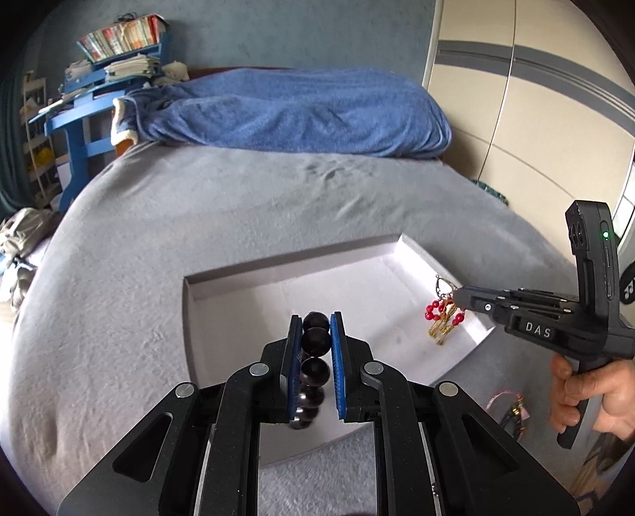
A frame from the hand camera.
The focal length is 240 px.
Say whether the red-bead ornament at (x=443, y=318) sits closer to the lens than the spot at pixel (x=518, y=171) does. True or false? true
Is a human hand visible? Yes, at the right.
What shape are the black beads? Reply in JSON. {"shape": "round"}
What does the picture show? A black gripper is at a string of black beads over a shallow white box on a grey-covered bed, while a hand at the right holds another gripper device near a red-beaded trinket.
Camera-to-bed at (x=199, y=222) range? 362 mm
